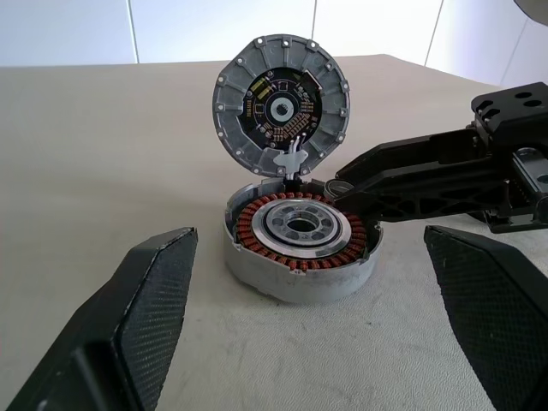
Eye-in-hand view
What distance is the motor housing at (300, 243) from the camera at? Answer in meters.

0.180 meters

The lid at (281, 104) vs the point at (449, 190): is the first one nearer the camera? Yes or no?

no

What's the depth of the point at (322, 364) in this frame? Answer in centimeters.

14.8 centimeters

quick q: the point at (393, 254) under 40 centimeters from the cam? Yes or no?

yes

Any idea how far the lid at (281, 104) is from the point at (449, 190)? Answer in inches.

4.0 inches

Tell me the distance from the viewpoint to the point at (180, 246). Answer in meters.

0.087 meters

